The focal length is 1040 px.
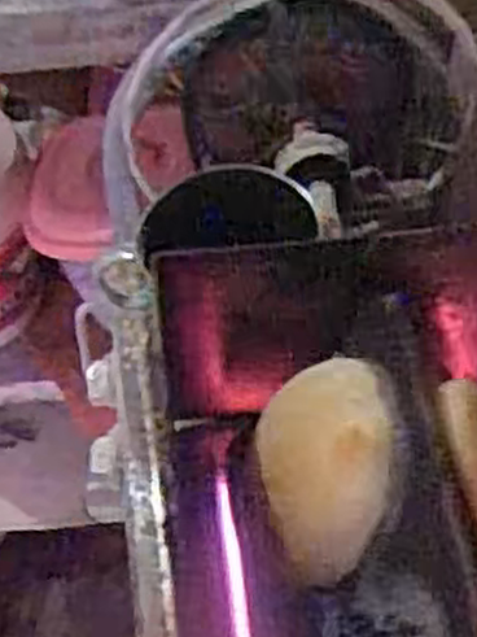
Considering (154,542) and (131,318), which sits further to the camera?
(131,318)

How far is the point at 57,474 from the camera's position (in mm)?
1540

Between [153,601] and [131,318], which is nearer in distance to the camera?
[153,601]

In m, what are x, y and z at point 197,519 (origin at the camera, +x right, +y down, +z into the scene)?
(-0.030, 0.145, 0.738)

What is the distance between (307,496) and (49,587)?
1.089ft

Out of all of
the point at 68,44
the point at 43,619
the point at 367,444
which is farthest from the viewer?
the point at 68,44

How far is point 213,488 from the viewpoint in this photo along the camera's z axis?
74.6cm

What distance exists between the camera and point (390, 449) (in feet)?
1.910

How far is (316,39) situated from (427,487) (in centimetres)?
51.8

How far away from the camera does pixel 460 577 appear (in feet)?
1.738

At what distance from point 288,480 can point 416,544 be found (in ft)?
0.320

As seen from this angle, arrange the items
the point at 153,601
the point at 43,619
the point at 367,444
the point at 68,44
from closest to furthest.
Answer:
the point at 367,444 < the point at 153,601 < the point at 43,619 < the point at 68,44

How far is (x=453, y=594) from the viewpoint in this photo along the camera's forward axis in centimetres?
52.7

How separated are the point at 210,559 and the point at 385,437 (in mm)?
197

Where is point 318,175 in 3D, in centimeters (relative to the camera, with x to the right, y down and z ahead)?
(6.5, -11.4, 86.7)

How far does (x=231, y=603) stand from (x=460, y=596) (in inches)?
8.54

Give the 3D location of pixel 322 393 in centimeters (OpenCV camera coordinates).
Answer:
(5.0, 4.6, 62.6)

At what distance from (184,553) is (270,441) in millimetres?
153

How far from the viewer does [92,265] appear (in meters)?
1.305

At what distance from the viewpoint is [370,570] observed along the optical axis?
57.1 cm

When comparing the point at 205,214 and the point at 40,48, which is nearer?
the point at 205,214

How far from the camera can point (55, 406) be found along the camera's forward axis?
4.796ft

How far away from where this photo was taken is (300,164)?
855 millimetres
